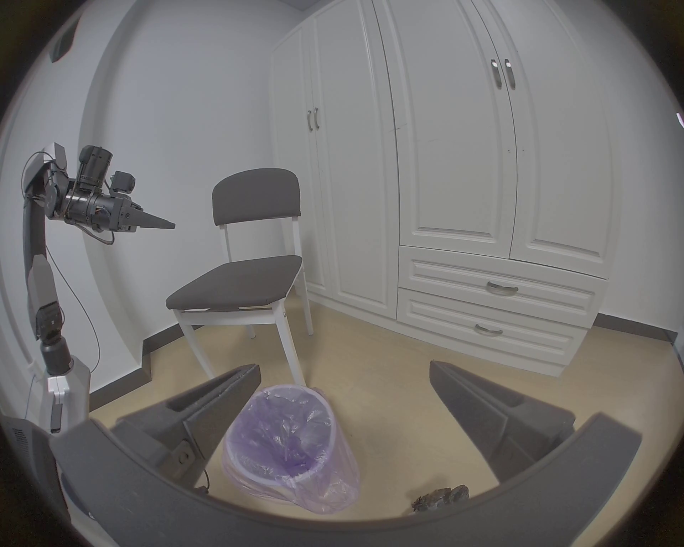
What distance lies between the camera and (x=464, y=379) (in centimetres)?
6.4

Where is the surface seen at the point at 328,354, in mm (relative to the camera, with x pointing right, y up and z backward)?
(-62, -363, -794)

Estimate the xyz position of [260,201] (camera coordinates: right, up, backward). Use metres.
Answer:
(-0.321, 0.289, -0.667)

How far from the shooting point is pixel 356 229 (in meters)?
0.821

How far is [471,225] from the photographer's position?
0.524 metres

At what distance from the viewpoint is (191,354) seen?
2.558ft

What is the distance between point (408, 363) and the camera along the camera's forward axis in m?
0.699

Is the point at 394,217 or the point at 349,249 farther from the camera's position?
the point at 349,249

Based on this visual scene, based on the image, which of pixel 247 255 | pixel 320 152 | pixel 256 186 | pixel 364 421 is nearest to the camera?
pixel 364 421

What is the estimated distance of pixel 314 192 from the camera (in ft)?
2.946

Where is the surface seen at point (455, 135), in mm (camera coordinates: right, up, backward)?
(363, 444, -447)

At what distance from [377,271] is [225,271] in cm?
62.6

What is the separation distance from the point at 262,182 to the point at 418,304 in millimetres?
814

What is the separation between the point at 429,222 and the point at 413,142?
0.290 m

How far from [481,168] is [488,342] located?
2.081ft

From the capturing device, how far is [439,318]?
705 mm

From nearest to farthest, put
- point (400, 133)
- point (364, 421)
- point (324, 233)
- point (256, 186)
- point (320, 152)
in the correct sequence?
1. point (364, 421)
2. point (400, 133)
3. point (256, 186)
4. point (320, 152)
5. point (324, 233)

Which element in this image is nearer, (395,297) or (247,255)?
(395,297)

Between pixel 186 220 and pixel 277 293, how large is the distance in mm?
947

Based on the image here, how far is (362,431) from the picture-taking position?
45.9 cm

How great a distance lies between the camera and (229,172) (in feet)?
3.268

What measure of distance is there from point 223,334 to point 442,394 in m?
1.189

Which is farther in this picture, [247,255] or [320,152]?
[247,255]
